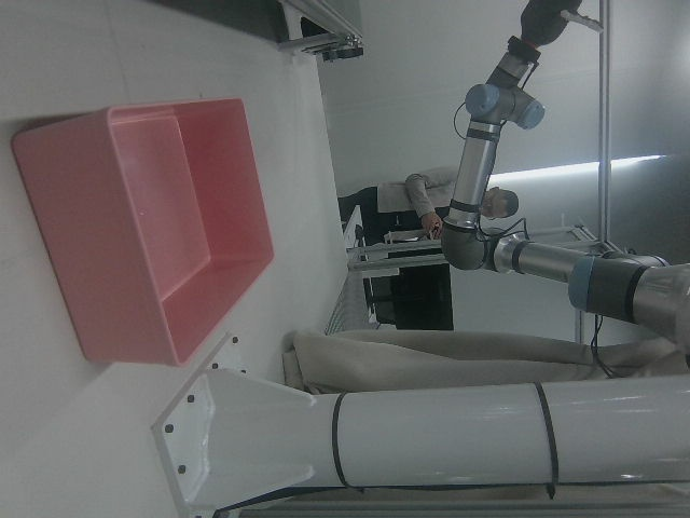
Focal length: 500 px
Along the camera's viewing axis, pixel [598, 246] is 172.6 cm out.
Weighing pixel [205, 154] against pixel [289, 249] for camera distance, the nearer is pixel [205, 154].
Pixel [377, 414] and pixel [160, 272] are 33.4 cm apart.
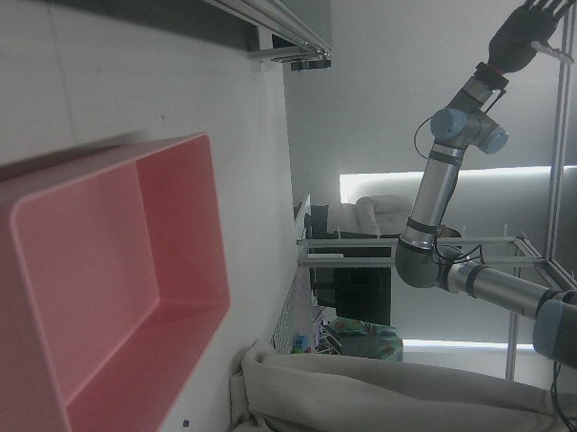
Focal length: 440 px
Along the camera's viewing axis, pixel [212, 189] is 55.2 cm out.
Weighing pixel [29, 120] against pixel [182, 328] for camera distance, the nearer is pixel [29, 120].
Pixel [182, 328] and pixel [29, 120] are 29.4 cm apart.
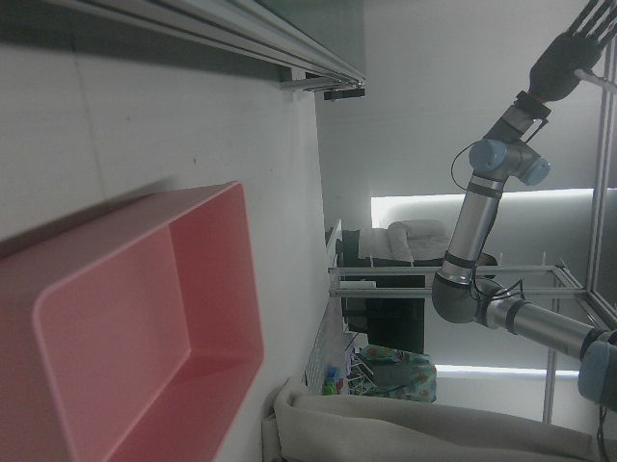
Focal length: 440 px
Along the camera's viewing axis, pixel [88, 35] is 41.7 cm out.
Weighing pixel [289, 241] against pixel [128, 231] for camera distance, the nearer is pixel [128, 231].
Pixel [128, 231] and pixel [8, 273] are 8.3 cm apart.
